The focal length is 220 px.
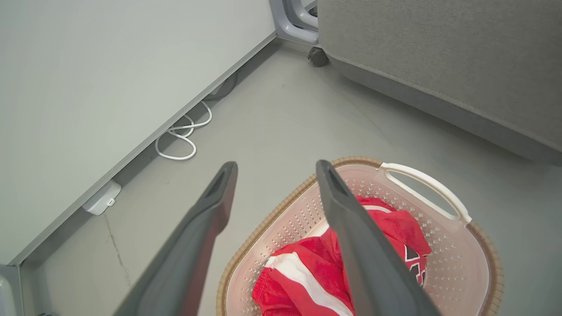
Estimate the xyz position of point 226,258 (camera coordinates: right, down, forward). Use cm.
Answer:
(-10.8, 21.4, 42.1)

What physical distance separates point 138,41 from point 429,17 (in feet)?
1.72

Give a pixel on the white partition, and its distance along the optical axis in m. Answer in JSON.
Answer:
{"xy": [101, 74], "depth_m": 0.411}

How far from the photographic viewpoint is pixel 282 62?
0.71 m

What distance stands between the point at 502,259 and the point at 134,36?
772 millimetres

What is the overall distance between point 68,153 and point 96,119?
0.305 ft

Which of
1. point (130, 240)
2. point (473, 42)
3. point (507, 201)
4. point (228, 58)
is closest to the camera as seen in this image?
point (473, 42)

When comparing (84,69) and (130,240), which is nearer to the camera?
(84,69)

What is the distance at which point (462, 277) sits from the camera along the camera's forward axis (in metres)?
0.24

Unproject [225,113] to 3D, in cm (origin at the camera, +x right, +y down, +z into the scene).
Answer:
(-16.6, -11.3, 64.3)

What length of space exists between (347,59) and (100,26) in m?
0.49

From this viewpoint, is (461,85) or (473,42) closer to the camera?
(473,42)

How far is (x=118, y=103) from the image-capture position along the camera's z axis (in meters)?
0.46

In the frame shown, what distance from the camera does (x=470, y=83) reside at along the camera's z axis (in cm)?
31.5

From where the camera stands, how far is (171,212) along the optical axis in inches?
19.97

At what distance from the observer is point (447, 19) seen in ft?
0.93

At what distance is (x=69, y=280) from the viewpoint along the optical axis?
1.549ft

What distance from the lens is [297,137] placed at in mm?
541
